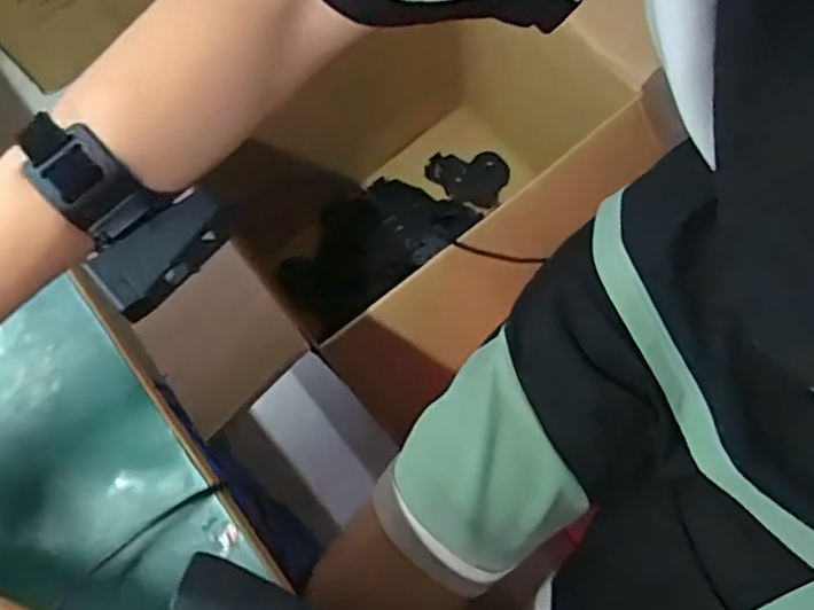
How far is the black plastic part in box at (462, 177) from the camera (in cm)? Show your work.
Edge pixels: (424, 174), (510, 174)
Actual size ≈ 15.9 cm
Apparent size = 510 − 424 = 86 px
Focal length ≈ 670 px
Depth = focal length × actual size / apparent size = 670 × 15.9 / 86 = 123.9 cm
